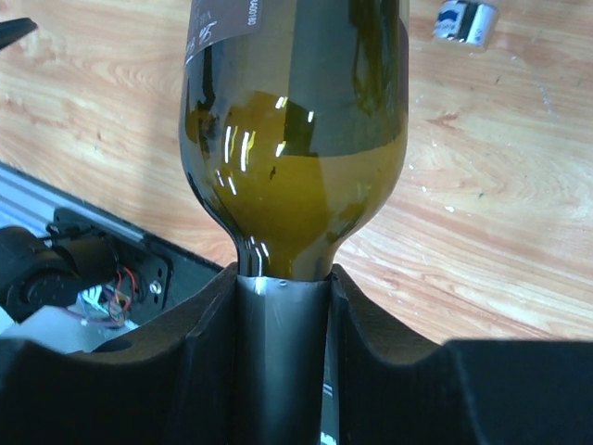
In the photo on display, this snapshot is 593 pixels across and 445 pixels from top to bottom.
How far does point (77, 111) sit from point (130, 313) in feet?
0.852

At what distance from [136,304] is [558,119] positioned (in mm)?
476

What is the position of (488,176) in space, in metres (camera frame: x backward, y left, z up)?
(-0.308, -0.150, 0.036)

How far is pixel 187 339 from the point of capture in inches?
3.10

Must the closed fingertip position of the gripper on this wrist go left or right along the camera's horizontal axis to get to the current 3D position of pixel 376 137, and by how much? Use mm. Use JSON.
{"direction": "right", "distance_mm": 26}

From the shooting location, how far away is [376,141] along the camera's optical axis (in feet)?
0.354

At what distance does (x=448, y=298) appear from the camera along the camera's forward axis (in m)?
0.338

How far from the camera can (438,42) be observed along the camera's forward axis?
30.6cm

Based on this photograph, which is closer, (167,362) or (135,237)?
(167,362)

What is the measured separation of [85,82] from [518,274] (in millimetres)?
504

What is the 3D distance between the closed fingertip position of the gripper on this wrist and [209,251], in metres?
0.305

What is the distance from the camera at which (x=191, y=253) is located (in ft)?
1.491

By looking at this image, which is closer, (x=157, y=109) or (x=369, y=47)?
(x=369, y=47)

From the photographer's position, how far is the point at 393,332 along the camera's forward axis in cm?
8.3

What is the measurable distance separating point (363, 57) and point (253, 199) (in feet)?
0.154

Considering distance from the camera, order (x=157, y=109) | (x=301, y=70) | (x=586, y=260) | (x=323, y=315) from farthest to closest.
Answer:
(x=157, y=109)
(x=586, y=260)
(x=323, y=315)
(x=301, y=70)

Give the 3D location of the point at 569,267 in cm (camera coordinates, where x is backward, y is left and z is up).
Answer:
(-29.6, -20.6, -3.4)

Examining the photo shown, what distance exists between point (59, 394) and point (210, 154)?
0.251 feet

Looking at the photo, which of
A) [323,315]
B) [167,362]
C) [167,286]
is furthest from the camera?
[167,286]

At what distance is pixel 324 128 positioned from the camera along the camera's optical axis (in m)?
0.101

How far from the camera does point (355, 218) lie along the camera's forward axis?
11.4 cm

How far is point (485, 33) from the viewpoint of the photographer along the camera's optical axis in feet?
0.746

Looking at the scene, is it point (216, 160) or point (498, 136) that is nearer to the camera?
point (216, 160)

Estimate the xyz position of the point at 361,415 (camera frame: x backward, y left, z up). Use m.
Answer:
(-0.068, -0.011, -0.033)

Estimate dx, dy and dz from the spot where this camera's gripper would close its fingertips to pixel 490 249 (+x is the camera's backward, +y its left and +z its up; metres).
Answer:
(-0.168, -0.160, -0.003)

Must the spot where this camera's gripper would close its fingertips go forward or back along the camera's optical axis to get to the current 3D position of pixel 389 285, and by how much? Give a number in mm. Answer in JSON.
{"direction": "forward", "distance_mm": 209}

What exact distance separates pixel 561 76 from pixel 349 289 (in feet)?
0.876
